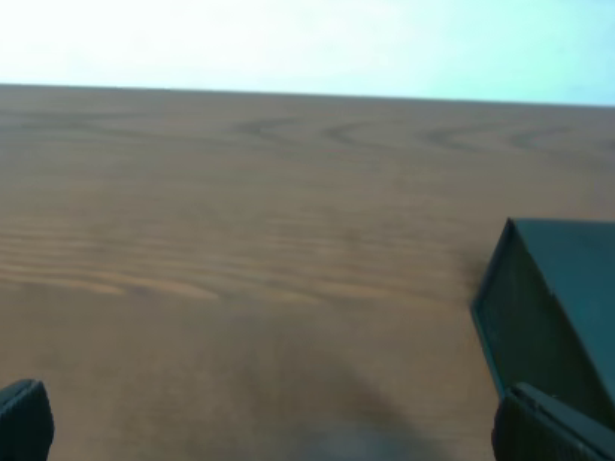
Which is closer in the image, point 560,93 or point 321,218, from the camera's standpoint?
point 321,218

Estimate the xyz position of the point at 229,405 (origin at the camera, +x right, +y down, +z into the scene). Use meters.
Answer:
(-0.044, 0.098, 0.267)

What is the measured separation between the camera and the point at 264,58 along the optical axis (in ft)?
1.979

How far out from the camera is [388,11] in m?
0.580

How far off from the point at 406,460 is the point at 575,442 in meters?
0.199

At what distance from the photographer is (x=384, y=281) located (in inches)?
13.98

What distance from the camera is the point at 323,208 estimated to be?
420 millimetres

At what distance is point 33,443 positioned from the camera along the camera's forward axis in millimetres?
86

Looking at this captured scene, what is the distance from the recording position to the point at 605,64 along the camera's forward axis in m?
0.624

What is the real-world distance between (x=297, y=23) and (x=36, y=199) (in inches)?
14.27

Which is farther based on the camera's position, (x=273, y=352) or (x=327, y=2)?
(x=327, y=2)

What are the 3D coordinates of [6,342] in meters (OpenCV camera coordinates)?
(-0.187, 0.070, 0.285)

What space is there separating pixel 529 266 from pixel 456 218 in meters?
0.162

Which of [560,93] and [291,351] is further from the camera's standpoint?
[560,93]

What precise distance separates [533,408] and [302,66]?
57.6 cm

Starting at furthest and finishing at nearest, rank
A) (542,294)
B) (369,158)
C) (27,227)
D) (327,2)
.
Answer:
(327,2) > (369,158) > (27,227) > (542,294)

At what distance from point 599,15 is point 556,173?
24.1cm

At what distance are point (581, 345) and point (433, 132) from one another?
367 mm

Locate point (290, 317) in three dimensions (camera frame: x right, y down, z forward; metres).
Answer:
(-0.012, 0.057, 0.321)

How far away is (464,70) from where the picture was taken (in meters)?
0.621

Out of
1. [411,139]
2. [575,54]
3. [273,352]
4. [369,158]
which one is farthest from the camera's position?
[575,54]

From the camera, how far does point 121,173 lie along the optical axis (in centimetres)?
44.0

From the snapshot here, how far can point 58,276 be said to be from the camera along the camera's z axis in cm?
33.1
